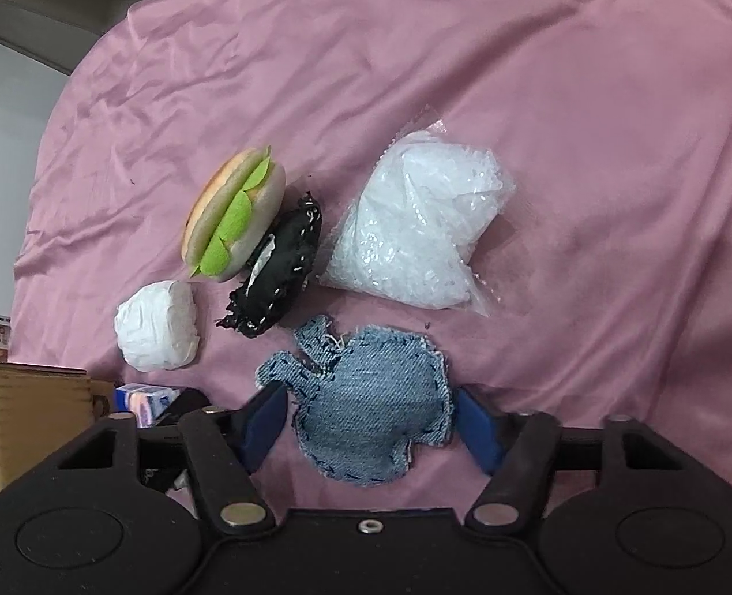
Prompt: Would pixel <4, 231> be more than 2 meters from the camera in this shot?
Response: No

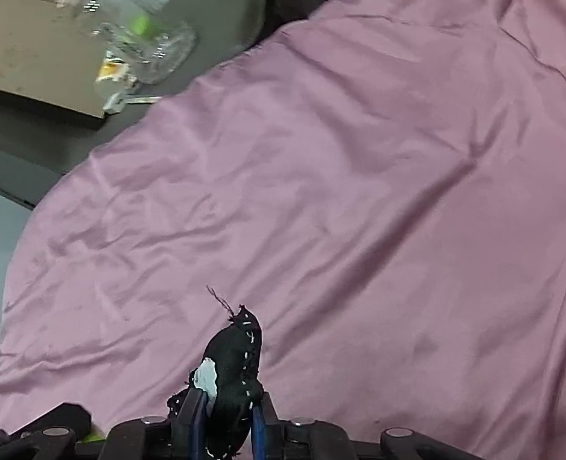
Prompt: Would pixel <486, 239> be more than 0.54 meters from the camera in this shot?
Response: No

